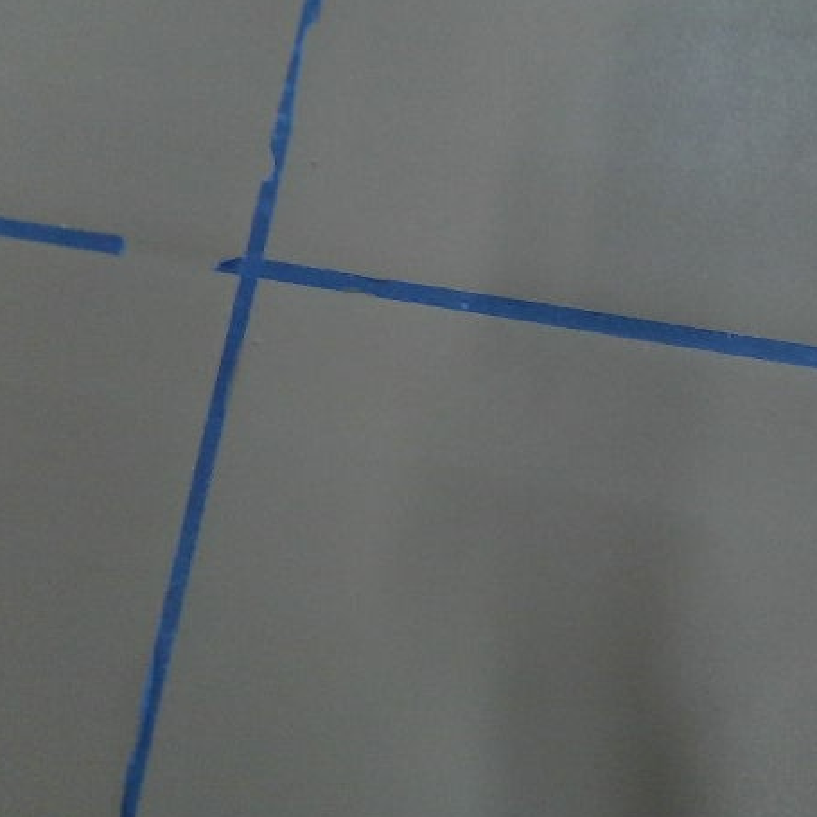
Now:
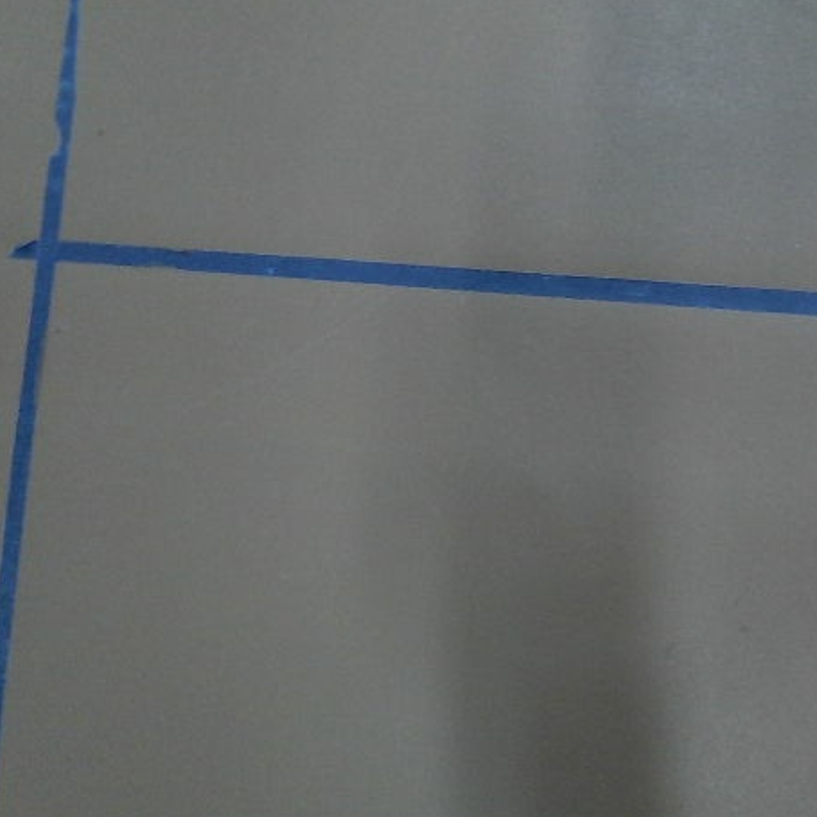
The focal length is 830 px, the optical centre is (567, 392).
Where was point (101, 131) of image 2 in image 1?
[313, 163]
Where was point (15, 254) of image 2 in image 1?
[219, 267]
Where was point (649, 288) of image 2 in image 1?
out of view
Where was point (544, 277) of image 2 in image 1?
[726, 335]
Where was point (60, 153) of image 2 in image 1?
[272, 179]
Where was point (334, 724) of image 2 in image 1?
[486, 744]
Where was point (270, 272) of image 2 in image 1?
[462, 307]
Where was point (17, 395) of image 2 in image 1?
[207, 400]
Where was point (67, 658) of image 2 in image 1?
[229, 655]
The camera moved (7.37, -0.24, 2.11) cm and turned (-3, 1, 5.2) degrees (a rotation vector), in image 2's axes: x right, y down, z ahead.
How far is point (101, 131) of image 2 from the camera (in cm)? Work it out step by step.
Same point in image 1: (313, 163)
Lens distortion: small
Corrected for the turn = (313, 163) rotated by (3, -1, -5.2) degrees = (271, 139)
Disparity in x = 271 − 101 = 170 px
Pixels from centre = 271 − 567 = -296 px
Depth = (focal length × move right − pixels from centre × move ahead) / disparity = (830 × 7.37 − (-296) × 2.11) / 170 = (6117.1 − (-624.56)) / 170 = 6741.66 / 170 = 39.7 cm
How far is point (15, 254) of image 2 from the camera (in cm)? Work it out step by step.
Same point in image 1: (219, 267)
Lens distortion: small
Corrected for the turn = (219, 267) rotated by (3, -1, -5.2) degrees = (187, 254)
Disparity in x = 187 − 15 = 172 px
Pixels from centre = 187 − 567 = -380 px
Depth = (focal length × move right − pixels from centre × move ahead) / disparity = (830 × 7.37 − (-380) × 2.11) / 172 = (6117.1 − (-801.8)) / 172 = 6918.9 / 172 = 40.2 cm
